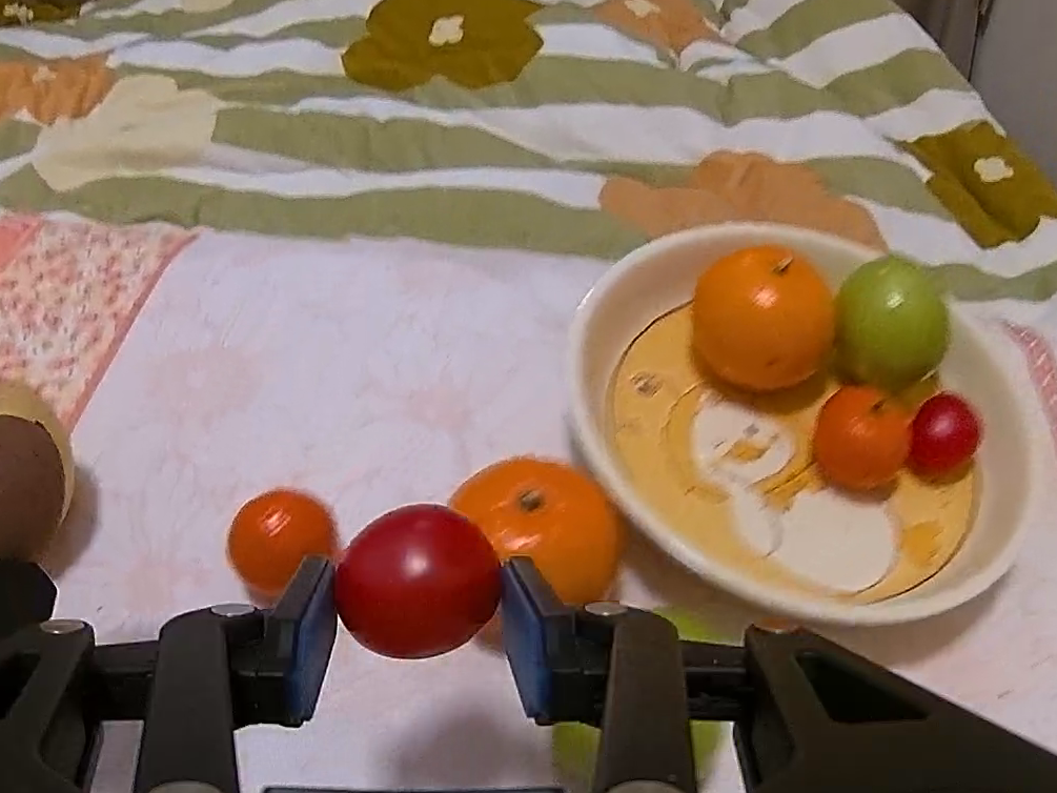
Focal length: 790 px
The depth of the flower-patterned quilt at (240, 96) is 89.9 cm.
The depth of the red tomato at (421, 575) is 13.4 cm.
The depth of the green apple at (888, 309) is 27.1 cm.
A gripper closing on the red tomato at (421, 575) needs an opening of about 3.0 cm.
